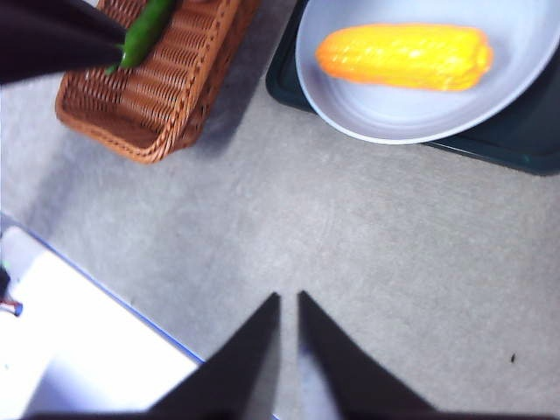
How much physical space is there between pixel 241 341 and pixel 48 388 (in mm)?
475

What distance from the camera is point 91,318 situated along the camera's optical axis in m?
0.438

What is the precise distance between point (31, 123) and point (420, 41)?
1.809 feet

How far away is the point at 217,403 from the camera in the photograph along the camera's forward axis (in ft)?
0.220

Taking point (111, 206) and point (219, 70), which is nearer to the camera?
point (219, 70)

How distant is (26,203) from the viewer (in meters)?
0.542

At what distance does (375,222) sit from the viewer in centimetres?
31.7

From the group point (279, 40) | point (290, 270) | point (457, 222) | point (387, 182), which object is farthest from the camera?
point (279, 40)

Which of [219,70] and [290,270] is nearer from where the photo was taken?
[290,270]

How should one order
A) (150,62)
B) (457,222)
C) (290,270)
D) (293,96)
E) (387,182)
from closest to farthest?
(457,222), (387,182), (290,270), (293,96), (150,62)

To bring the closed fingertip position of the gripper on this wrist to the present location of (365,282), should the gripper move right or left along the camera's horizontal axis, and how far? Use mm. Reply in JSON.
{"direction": "right", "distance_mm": 61}

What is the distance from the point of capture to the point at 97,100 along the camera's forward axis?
471 mm

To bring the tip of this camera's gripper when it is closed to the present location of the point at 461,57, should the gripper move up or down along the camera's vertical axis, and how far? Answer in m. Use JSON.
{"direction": "up", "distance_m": 0.129}

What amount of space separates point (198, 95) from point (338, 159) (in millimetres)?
140

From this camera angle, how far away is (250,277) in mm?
360

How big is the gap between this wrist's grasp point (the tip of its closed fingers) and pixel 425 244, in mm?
202

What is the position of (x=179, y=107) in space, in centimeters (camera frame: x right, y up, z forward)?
(-9.5, 9.0, 35.0)

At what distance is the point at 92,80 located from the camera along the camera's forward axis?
0.466 metres

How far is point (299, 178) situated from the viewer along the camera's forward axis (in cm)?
35.6

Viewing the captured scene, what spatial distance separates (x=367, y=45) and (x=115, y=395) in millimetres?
406

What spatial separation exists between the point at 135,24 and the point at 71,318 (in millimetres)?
343

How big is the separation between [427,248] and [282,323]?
135 millimetres

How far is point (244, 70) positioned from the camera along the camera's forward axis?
40.9 cm

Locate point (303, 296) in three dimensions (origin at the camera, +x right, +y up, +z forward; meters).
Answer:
(0.005, -0.026, 0.115)

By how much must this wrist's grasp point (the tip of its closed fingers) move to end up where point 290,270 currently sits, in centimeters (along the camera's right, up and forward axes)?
(0.2, -2.4, 22.0)

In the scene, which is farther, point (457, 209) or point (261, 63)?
point (261, 63)

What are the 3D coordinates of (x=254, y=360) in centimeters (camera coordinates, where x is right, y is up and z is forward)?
(-0.7, -3.1, 8.1)
